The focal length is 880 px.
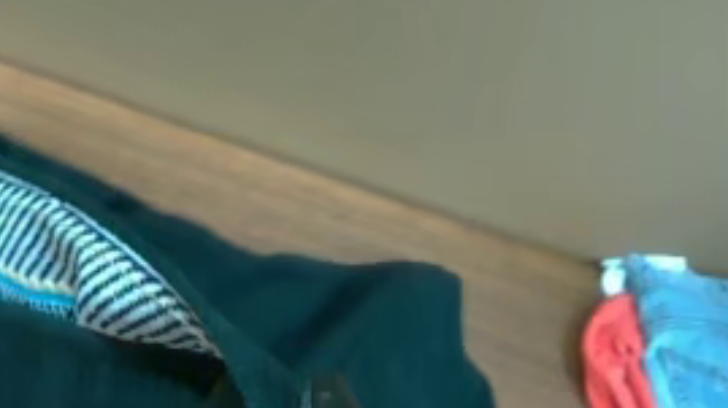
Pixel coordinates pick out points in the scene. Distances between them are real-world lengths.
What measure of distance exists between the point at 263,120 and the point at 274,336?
0.480 ft

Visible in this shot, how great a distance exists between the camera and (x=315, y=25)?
51.2 centimetres

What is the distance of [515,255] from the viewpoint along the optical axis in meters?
0.730

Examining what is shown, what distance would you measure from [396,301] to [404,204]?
0.364 feet

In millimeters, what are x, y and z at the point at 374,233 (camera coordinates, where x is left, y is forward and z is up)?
(-6, 637, -20)

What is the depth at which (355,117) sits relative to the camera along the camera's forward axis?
59.1 cm

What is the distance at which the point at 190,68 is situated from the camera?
1.750 feet

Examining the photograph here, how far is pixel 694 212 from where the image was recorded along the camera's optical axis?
733 millimetres

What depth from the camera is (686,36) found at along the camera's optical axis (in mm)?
552

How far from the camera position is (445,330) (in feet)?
2.019

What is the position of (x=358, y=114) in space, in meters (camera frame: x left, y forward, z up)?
(0.005, 0.589, 0.060)

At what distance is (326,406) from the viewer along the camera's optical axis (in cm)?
8.5

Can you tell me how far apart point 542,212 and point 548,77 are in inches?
6.54

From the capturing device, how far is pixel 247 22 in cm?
50.5

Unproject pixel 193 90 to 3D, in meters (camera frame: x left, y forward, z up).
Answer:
(0.110, 0.551, 0.073)

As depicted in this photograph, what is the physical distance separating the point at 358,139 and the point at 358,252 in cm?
7.8
